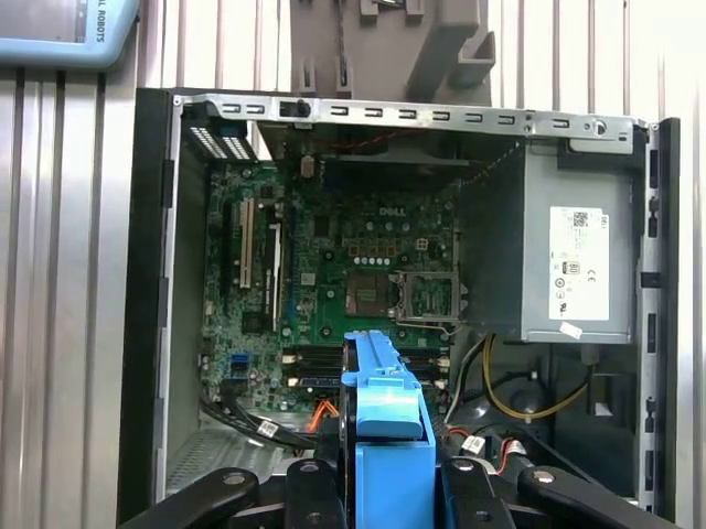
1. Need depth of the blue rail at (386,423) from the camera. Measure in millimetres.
119 mm.
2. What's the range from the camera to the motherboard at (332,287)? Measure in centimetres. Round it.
43 cm.
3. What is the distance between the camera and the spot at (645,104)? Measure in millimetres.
476 mm.
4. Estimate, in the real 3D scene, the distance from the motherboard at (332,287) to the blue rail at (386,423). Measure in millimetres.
314 mm.
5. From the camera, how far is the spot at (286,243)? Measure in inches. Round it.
15 in.
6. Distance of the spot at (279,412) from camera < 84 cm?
Yes.
